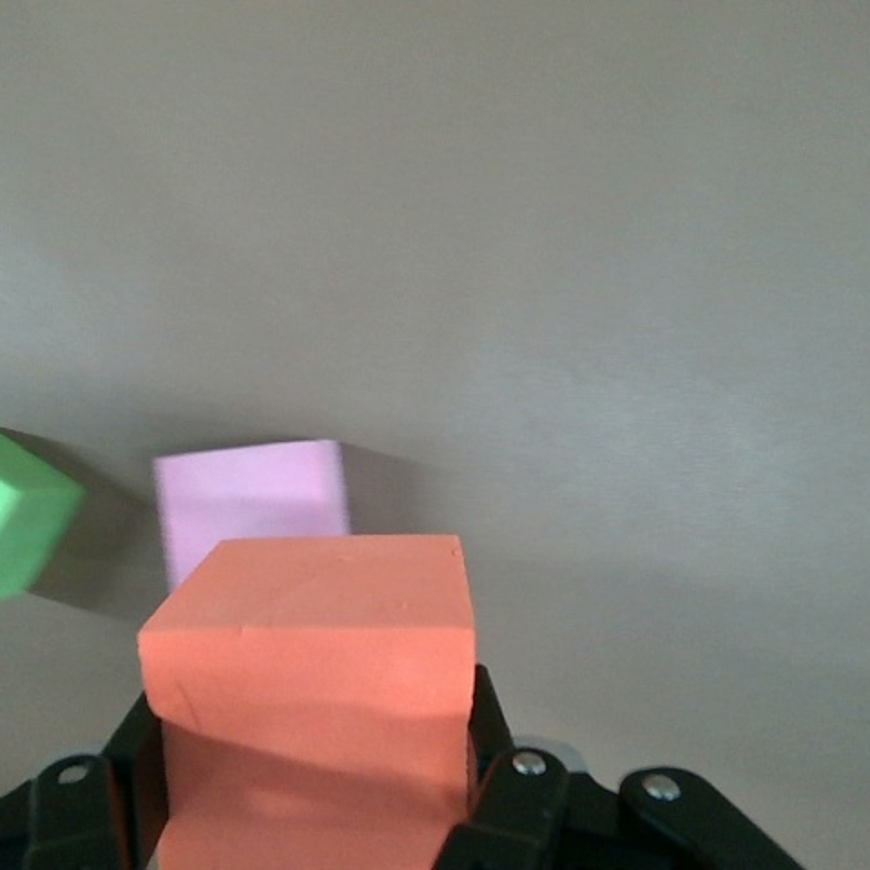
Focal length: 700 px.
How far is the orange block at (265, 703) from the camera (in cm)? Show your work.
Actual size ≈ 6.0 cm
Opposite edges: (151, 703), (470, 703)
Apparent size = 470 - 151 = 319 px
Distance from the camera = focal length * actual size / apparent size = 700 * 6.0 / 319 = 13.2 cm
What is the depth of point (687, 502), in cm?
30.9
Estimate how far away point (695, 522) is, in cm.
30.9
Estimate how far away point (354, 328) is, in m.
0.32
